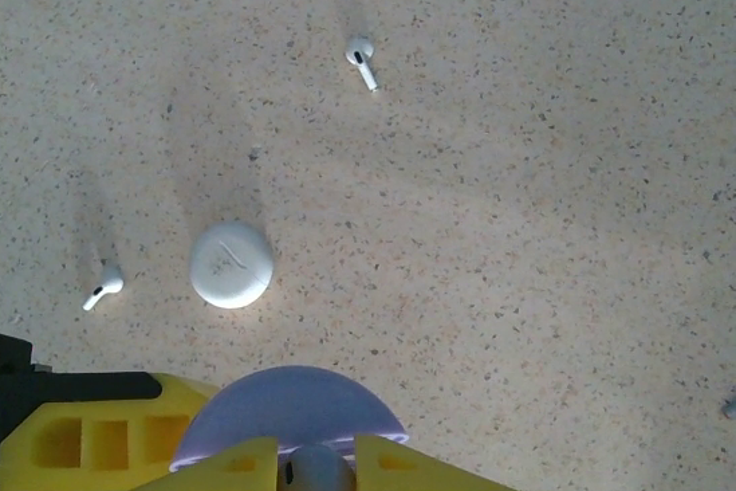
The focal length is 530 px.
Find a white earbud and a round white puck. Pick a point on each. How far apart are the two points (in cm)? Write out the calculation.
White earbud: pixel (111, 278), depth ~ 31.9 cm
Round white puck: pixel (231, 256), depth ~ 29.5 cm
Offset in the image plane ~ 7.7 cm
Depth offset = 31.9 - 29.5 = 2.4 cm
Straight-line distance = sqrt(offset in the image plane**2 + depth offset**2) = sqrt(7.7**2 + 2.4**2) = 8.1 cm
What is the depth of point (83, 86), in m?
0.343
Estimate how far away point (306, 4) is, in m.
0.321
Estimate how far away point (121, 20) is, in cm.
34.2
